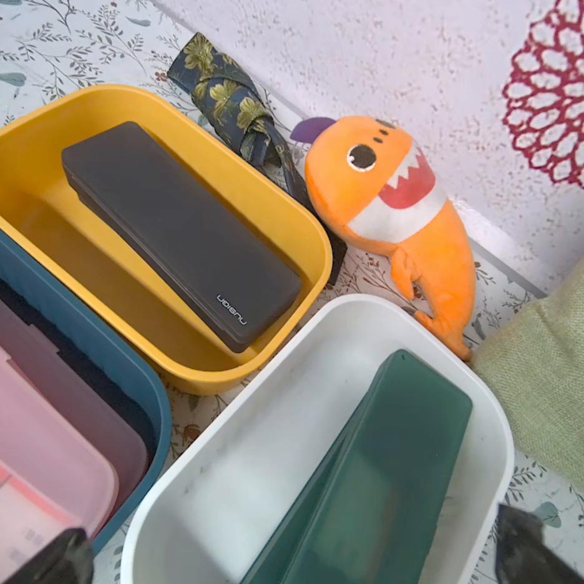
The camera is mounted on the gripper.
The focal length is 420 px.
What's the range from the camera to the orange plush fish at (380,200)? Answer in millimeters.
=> The orange plush fish at (380,200) sits about 352 mm away.
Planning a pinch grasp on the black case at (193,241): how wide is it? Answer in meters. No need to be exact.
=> 0.07 m, roughly.
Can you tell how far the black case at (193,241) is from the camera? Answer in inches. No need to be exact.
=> Around 12 in.
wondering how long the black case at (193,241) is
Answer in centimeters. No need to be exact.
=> About 20 cm, I think.
